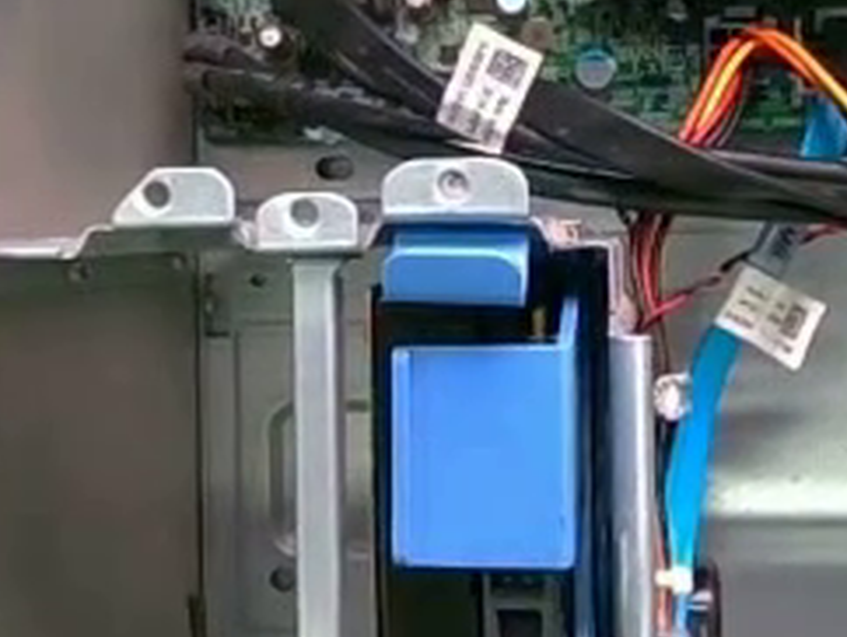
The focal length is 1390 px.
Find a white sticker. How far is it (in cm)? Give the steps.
Location: (488, 85)
Edges: (462, 135), (509, 41)
Span in pixels = sqrt((509 - 462)**2 + (135 - 41)**2) = 105 px
Actual span ~ 1.8 cm
Distance from the camera = focal length * actual span / span in pixels = 1390 * 1.8 / 105 = 23.8 cm
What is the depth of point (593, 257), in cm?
17.4
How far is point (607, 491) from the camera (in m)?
0.17
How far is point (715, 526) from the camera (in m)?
0.31
